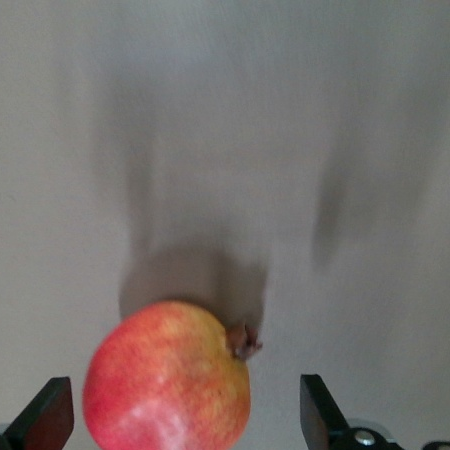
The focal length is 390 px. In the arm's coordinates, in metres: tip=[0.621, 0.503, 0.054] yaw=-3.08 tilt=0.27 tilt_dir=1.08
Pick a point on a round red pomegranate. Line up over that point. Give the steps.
Round red pomegranate: at (167, 388)
Going straight down, the gripper lands at: (186, 382)
Error right in the image: about -0.005 m
Error up in the image: about 0.007 m
Image right, in the arm's axes = (cos(yaw), sin(yaw)) = (cos(-3.08), sin(-3.08)) = (-0.998, -0.062)
Image up, in the arm's axes = (-sin(yaw), cos(yaw)) = (0.062, -0.998)
Move = error right * image right + error up * image up = -0.005 * (-0.998, -0.062) + 0.007 * (0.062, -0.998) = (0.005, -0.007) m
New position = tip + move = (0.621, 0.503) + (0.005, -0.007) = (0.626, 0.496) m
Length of the move = sqrt(0.005^2 + (-0.007)^2) = 0.009 m
Lined up already (within 0.02 m)? 0.009 < 0.02, so yes
